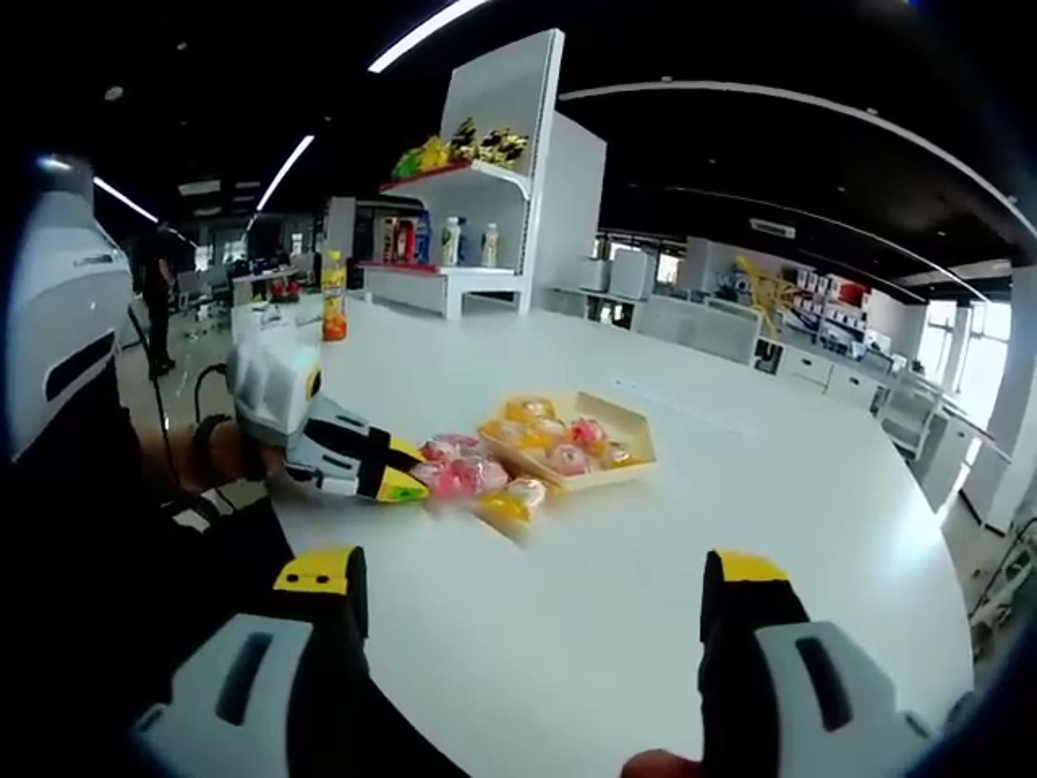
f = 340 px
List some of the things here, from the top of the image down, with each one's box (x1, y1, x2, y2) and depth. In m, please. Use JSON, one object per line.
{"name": "white display shelf", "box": [381, 160, 531, 206], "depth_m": 1.169}
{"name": "blue can", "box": [415, 211, 431, 264], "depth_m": 1.199}
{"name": "white bottle", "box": [441, 217, 462, 267], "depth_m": 1.064}
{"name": "white bottle", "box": [481, 222, 499, 267], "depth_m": 1.198}
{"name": "orange juice bottle", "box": [321, 250, 347, 340], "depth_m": 0.671}
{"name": "white chair", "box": [290, 251, 314, 285], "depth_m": 5.146}
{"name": "white chair", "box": [632, 295, 762, 366], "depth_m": 1.046}
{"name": "cardboard tray", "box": [480, 392, 656, 491], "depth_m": 0.440}
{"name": "yellow wrapped candy", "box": [504, 395, 557, 425], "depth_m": 0.431}
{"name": "pink wrapped candy", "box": [570, 417, 608, 452], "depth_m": 0.377}
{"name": "yellow wrapped candy", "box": [480, 418, 553, 449], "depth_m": 0.344}
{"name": "pink wrapped candy", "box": [420, 433, 480, 462], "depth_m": 0.345}
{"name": "pink wrapped candy", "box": [548, 444, 590, 477], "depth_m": 0.333}
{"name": "yellow wrapped candy", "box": [475, 477, 548, 524], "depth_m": 0.280}

